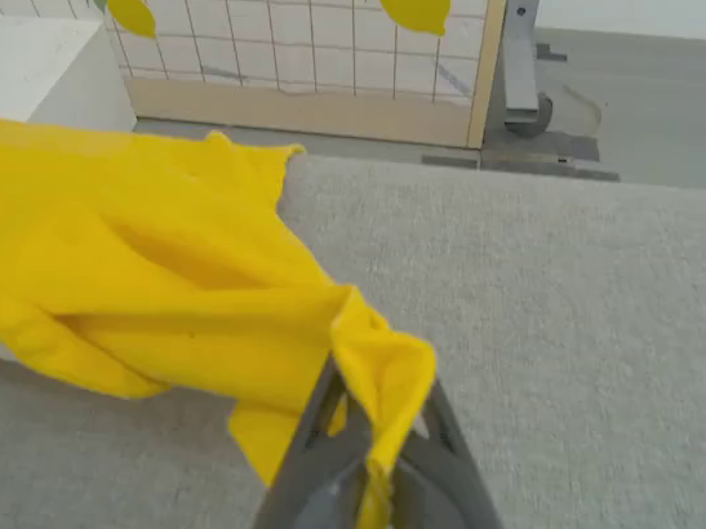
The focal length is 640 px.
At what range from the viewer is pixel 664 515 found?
0.574ft

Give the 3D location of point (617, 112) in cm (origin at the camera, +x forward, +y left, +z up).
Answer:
(89.0, -36.6, 20.9)

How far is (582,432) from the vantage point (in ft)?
0.628

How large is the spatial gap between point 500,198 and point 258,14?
566 mm

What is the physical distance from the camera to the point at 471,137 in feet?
2.700

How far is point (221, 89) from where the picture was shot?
32.78 inches

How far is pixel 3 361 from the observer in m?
0.207

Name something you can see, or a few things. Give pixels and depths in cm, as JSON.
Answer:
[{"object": "white box", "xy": [1, 65], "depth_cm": 73.7}]

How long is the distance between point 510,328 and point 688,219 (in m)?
0.104

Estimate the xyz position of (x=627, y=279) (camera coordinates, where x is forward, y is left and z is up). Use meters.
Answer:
(0.237, -0.102, -0.006)

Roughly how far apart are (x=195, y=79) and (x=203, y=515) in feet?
2.422

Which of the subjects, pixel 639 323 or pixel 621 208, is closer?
pixel 639 323

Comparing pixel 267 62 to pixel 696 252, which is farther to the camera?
pixel 267 62

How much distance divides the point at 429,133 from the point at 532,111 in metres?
0.130

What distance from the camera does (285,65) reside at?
2.587 ft

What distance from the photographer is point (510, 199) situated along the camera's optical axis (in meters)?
0.270

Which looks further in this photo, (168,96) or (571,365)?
(168,96)

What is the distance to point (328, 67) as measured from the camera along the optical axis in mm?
781
